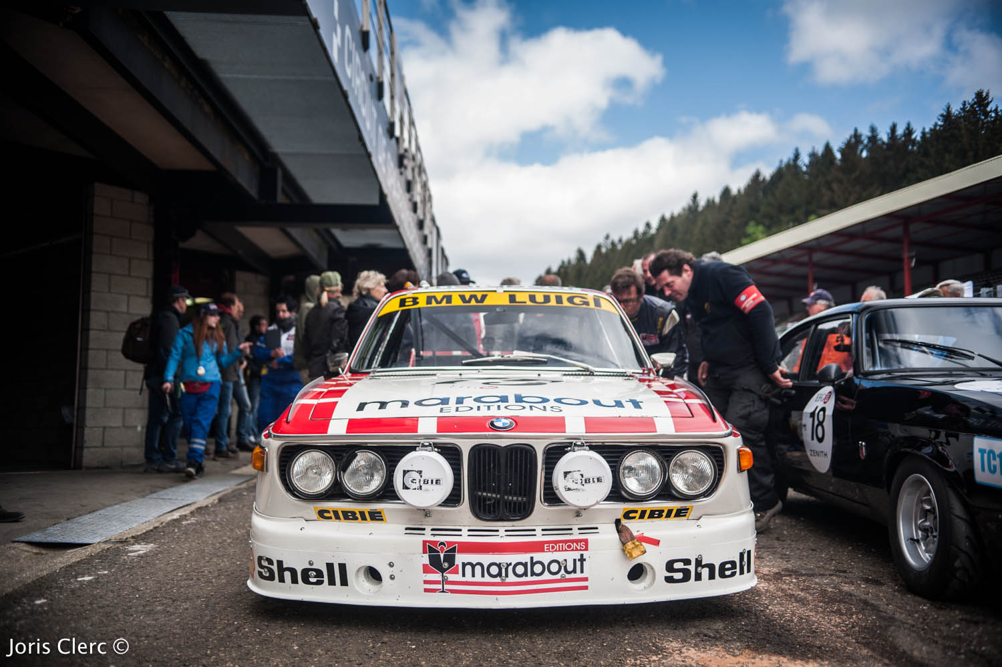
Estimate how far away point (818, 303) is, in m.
7.965
